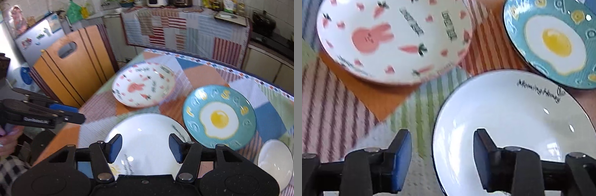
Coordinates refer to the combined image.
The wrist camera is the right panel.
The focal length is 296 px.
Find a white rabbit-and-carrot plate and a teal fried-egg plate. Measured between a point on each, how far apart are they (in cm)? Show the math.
White rabbit-and-carrot plate: at (394, 27), depth ≈ 38.7 cm
Teal fried-egg plate: at (559, 38), depth ≈ 43.2 cm
Gap across the image ≈ 24.8 cm
Depth gap = 43.2 - 38.7 = 4.5 cm
Straight-line distance = sqrt(gap across the image^2 + depth gap^2) = sqrt(24.8^2 + 4.5^2) = 25.2 cm
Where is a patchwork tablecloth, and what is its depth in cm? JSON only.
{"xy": [341, 99], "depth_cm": 32.3}
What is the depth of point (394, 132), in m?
0.313
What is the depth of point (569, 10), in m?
0.465
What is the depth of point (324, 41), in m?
0.327
